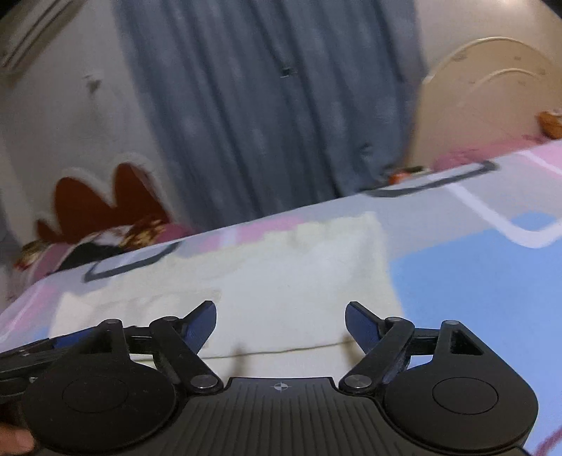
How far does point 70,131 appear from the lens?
3.687 ft

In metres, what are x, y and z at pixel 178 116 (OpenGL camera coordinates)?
(-0.464, 0.576, -1.032)

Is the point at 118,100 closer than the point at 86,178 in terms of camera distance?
Yes

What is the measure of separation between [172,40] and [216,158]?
2.077 feet

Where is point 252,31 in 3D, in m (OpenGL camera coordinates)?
(-0.123, 0.933, -0.872)

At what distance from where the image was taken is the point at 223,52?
2.967 feet

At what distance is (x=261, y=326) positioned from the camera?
22.5 centimetres

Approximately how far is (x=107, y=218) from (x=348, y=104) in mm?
1465

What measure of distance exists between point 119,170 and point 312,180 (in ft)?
3.478

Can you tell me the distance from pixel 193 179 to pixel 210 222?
248 millimetres

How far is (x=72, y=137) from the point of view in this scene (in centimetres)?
114.6

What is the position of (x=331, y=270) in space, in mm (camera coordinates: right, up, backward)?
(52, -28, -259)

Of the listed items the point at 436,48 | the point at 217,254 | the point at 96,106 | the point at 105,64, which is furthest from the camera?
the point at 96,106

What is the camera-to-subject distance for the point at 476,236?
224mm

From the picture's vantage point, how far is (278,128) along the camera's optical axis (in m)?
1.116

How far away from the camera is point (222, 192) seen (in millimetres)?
1222

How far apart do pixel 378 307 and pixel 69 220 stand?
191.8cm

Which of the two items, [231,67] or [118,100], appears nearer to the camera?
[231,67]

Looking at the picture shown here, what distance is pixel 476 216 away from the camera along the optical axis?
25.0 centimetres

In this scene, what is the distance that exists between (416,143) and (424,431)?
1.323 metres

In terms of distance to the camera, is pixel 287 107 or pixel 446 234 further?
pixel 287 107

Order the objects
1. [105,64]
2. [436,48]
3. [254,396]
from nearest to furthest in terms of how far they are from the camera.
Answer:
[254,396] → [436,48] → [105,64]

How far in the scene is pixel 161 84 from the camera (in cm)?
95.1
